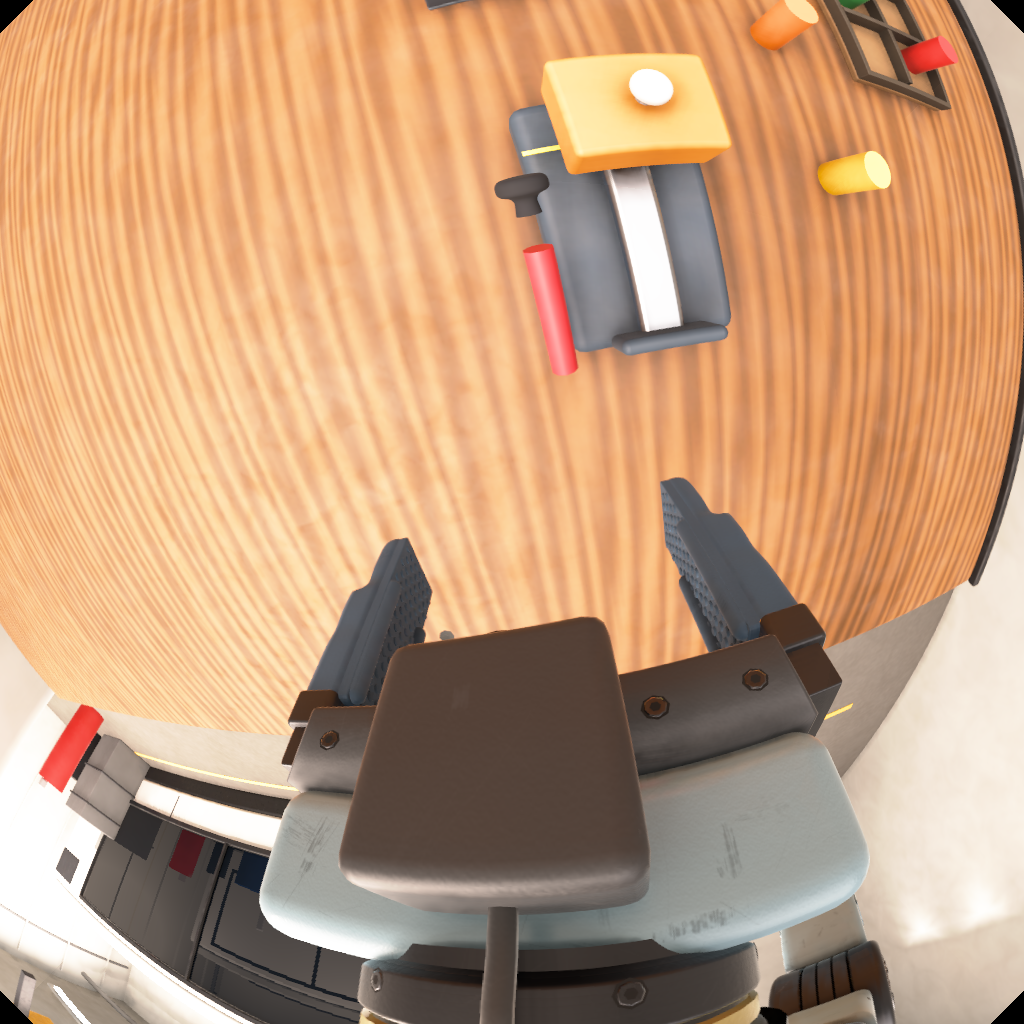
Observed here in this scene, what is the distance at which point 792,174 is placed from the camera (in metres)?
0.20

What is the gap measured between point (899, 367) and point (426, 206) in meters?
0.44

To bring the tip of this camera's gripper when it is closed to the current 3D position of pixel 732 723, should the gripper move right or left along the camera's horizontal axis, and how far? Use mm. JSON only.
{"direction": "right", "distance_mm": 24}

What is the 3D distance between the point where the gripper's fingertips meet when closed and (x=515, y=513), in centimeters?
19.8

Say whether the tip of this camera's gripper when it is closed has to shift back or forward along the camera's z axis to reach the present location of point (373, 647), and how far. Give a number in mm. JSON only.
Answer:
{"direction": "back", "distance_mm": 49}

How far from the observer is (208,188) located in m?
0.21

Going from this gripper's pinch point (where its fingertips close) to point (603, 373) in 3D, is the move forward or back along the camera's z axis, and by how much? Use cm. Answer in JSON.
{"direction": "forward", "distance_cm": 13.9}

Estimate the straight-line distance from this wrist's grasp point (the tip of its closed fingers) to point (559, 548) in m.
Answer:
0.22

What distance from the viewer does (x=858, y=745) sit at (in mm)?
2699

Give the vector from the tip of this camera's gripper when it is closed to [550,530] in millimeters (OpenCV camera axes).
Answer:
(23, 5, 206)

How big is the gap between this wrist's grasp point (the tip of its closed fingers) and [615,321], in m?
0.17

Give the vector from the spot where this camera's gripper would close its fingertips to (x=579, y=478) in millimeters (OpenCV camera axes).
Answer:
(45, -38, 181)

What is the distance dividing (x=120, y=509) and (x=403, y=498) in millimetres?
388

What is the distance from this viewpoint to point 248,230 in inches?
9.22

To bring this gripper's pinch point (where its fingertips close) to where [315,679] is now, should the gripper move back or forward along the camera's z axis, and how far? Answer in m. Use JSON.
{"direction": "back", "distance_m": 0.059}

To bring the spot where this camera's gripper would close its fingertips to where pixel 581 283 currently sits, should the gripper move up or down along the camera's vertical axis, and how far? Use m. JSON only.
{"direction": "up", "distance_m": 0.156}

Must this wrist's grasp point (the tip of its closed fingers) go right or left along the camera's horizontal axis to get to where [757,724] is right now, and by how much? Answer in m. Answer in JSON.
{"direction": "right", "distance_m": 0.028}

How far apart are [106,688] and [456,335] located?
1.11 metres

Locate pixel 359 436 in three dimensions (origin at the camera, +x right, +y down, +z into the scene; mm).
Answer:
(-123, -61, 322)

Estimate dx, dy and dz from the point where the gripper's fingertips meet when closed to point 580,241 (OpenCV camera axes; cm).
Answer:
(3.3, -18.0, 6.7)
